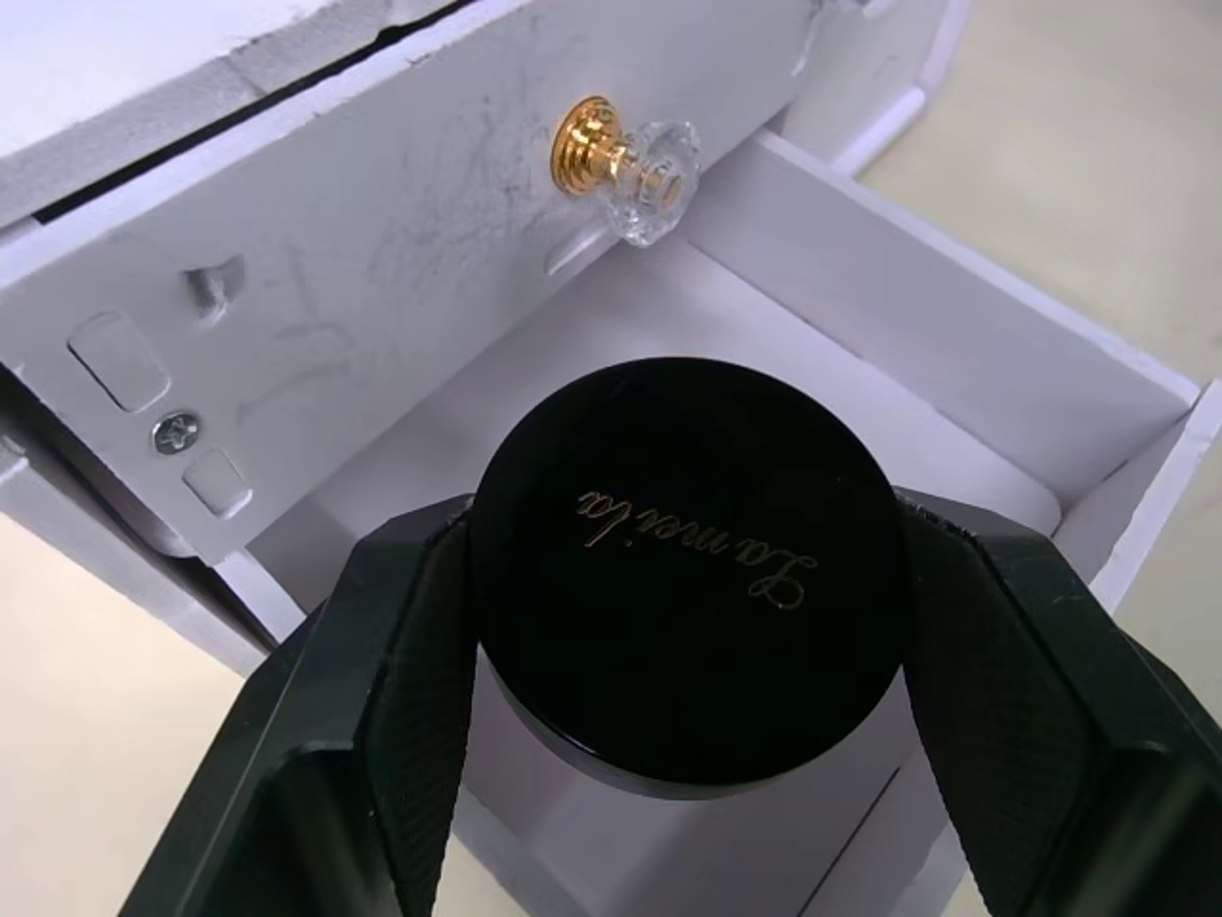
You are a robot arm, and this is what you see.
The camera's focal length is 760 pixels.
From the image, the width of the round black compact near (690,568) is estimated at 4.8 centimeters.
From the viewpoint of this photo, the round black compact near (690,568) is 8.3 centimeters away.
